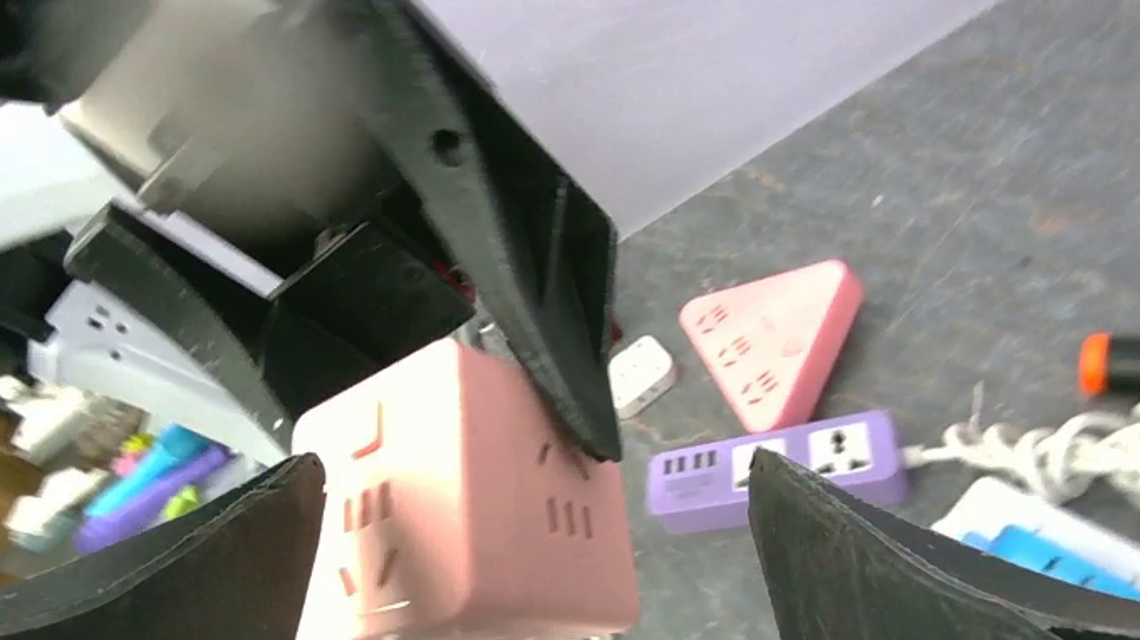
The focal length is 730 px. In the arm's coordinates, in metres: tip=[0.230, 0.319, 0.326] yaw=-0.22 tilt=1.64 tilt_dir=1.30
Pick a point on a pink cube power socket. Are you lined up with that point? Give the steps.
Pink cube power socket: at (473, 567)
Where the gripper would land if lowered straight down: (575, 508)
Offset right in the image ~ -0.010 m
Offset up in the image ~ -0.022 m
Image right, in the arm's axes = (cos(yaw), sin(yaw)) = (cos(-0.22), sin(-0.22)) = (0.976, -0.218)
Image up, in the arm's axes = (-sin(yaw), cos(yaw)) = (0.218, 0.976)
Move = offset right * image right + offset up * image up = -0.010 * (0.976, -0.218) + (-0.022) * (0.218, 0.976) = (-0.015, -0.019) m
Target = tip + move = (0.230, 0.319) + (-0.015, -0.019) = (0.215, 0.300) m
Length of the move = sqrt((-0.015)**2 + (-0.019)**2) = 0.024 m
Lined up (within 0.02 m)? 0.024 >= 0.02, so no
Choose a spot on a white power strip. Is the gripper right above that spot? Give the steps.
White power strip: at (996, 506)
Where the gripper would land if lowered straight down: (575, 508)
Offset right in the image ~ 0.105 m
Offset up in the image ~ 0.120 m
Image right, in the arm's axes = (cos(yaw), sin(yaw)) = (cos(-0.22), sin(-0.22)) = (0.976, -0.218)
Image up, in the arm's axes = (-sin(yaw), cos(yaw)) = (0.218, 0.976)
Move = offset right * image right + offset up * image up = 0.105 * (0.976, -0.218) + 0.120 * (0.218, 0.976) = (0.129, 0.094) m
Target = tip + move = (0.230, 0.319) + (0.129, 0.094) = (0.359, 0.413) m
Length of the move = sqrt(0.129**2 + 0.094**2) = 0.160 m
Lined up (within 0.02 m)? 0.160 >= 0.02, so no
